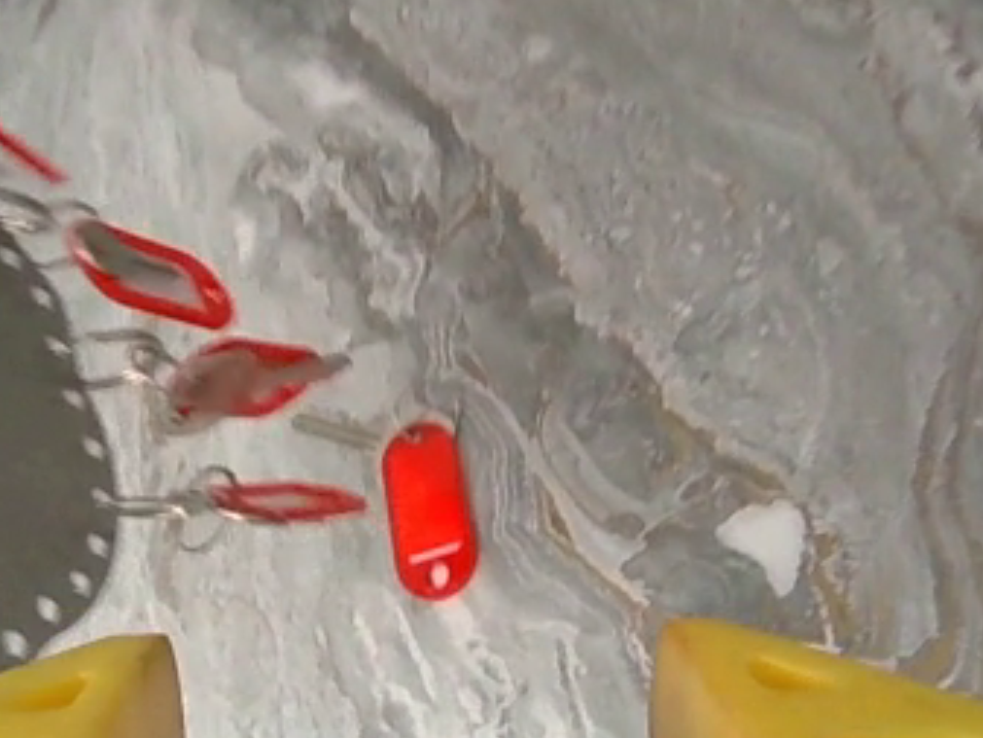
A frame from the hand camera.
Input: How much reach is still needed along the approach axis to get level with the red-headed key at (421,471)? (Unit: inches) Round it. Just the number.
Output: 7
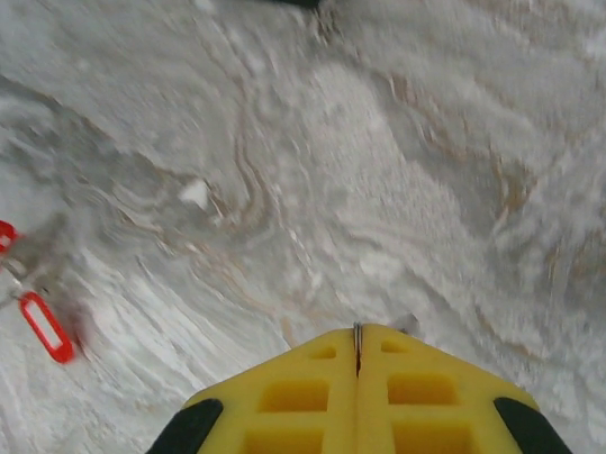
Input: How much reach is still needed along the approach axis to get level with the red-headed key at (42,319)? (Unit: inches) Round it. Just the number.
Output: 5
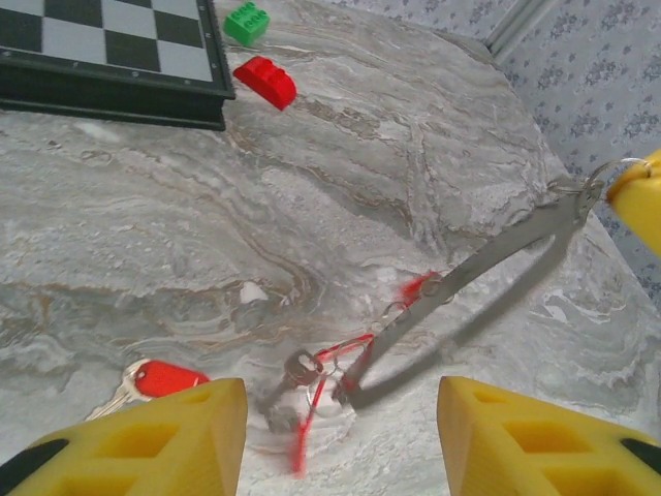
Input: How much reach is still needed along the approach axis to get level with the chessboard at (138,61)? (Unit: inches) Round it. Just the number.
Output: 11
